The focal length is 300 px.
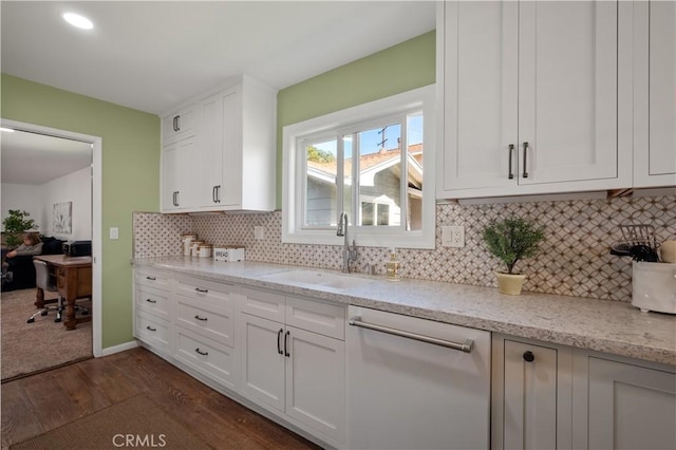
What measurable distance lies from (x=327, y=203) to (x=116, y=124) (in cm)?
231

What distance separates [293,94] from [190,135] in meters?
1.13

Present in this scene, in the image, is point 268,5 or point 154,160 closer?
point 268,5

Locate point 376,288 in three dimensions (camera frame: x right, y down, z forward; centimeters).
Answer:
(20, 33, 159)

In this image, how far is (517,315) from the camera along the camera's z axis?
1103 mm

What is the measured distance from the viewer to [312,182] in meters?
2.63

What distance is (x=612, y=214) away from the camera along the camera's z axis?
1.33 m

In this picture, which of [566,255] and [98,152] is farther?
[98,152]

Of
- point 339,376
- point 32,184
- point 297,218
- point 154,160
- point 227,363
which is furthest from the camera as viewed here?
point 32,184

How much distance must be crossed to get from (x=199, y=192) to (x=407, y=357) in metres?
2.40

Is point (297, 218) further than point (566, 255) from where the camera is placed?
Yes

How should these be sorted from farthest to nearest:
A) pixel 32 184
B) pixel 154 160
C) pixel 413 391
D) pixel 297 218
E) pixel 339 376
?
pixel 32 184 > pixel 154 160 > pixel 297 218 > pixel 339 376 > pixel 413 391

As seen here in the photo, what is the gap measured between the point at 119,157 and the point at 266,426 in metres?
2.82

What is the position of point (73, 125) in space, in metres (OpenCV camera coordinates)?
(-2.37, -0.90, 2.73)

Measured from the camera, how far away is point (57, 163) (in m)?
4.11

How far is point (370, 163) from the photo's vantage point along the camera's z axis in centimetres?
229

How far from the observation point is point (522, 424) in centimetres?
103

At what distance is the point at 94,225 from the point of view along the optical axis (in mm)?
2869

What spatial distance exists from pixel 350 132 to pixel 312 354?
5.27ft

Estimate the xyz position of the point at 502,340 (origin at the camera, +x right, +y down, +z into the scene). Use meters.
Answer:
(0.58, 0.41, 1.07)

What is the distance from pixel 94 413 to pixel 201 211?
64.6 inches

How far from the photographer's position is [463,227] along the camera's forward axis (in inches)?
67.7

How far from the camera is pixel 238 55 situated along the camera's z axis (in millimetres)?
2131
